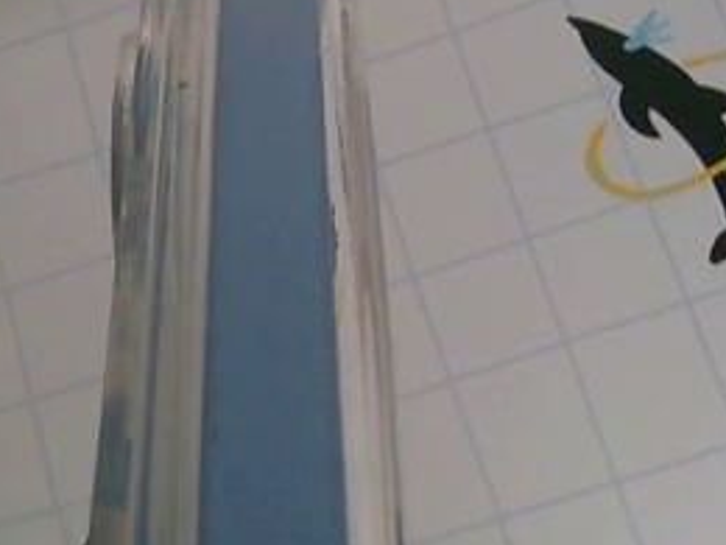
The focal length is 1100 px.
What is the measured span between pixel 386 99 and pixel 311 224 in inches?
25.80

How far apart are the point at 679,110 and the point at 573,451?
0.738ft

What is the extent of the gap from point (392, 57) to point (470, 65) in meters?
0.051

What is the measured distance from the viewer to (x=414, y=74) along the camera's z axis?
72.0cm

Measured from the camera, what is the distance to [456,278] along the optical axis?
0.698m

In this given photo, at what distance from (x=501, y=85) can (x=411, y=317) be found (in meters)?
0.162

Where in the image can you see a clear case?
[146,389]

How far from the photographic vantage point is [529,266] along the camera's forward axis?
0.701 meters

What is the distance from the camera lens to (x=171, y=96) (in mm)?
75

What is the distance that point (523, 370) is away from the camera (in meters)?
0.690

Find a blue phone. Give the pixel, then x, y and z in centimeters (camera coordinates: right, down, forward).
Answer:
(277, 361), at (-0.5, 0.5, 6.5)

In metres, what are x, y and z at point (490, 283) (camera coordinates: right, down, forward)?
(0.076, 0.006, 0.698)

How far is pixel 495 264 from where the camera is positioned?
0.701 meters

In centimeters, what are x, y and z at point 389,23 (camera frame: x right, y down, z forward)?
(1.7, -16.4, 72.5)

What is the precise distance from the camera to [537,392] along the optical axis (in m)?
0.688

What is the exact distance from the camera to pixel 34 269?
2.254 ft
